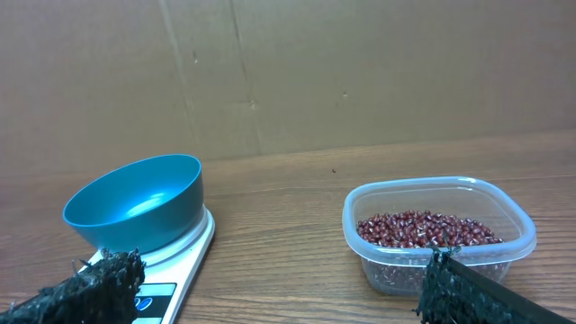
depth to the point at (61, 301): 2.5in
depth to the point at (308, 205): 17.8in
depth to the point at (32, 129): 27.9in
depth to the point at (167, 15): 22.1in
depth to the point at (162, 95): 24.8in
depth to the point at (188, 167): 16.8in
